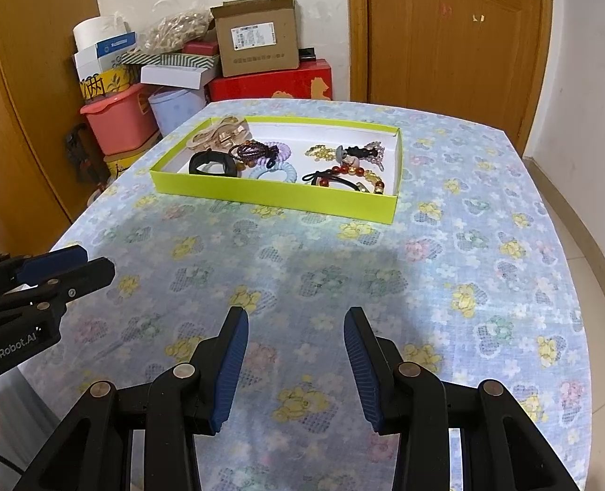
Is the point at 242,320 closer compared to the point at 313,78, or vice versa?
the point at 242,320

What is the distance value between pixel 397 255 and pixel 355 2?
96.1 cm

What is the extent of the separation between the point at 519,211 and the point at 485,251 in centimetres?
9.6

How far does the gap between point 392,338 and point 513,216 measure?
0.210 metres

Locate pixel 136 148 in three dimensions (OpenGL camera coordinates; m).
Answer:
(-0.559, 0.329, -0.820)

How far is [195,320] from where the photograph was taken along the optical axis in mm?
201

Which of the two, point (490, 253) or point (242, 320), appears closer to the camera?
point (242, 320)

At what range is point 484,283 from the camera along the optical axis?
0.675ft

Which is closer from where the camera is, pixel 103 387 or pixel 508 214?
pixel 103 387

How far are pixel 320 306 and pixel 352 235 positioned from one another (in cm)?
7.7

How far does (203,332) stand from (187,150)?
0.878ft

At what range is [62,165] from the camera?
651 millimetres

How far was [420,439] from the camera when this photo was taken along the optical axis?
0.051 meters

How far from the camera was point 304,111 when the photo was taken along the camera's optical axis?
1.499 ft

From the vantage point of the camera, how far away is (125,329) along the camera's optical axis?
0.643ft

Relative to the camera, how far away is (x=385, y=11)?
2.318 feet

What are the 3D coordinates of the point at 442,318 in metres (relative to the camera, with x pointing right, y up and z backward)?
(0.103, -0.054, -0.190)

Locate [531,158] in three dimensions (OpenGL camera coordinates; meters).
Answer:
(1.196, 0.445, -1.103)

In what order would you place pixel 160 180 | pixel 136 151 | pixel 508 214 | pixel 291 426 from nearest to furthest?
pixel 291 426 < pixel 508 214 < pixel 160 180 < pixel 136 151

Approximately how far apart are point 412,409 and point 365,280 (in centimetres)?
15.9

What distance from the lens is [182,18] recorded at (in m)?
0.576

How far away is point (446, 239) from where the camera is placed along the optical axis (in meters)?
0.242

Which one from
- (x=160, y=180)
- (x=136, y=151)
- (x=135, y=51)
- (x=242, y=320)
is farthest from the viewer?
(x=136, y=151)
